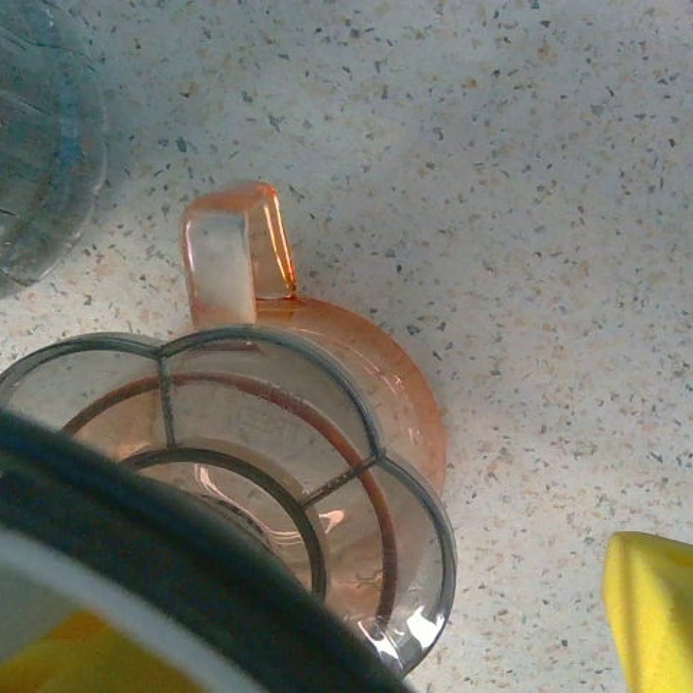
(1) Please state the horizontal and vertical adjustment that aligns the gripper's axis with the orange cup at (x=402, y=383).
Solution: 0.005 m to the left and 0.022 m down
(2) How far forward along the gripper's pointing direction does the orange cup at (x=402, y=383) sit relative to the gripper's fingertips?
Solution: 0.099 m
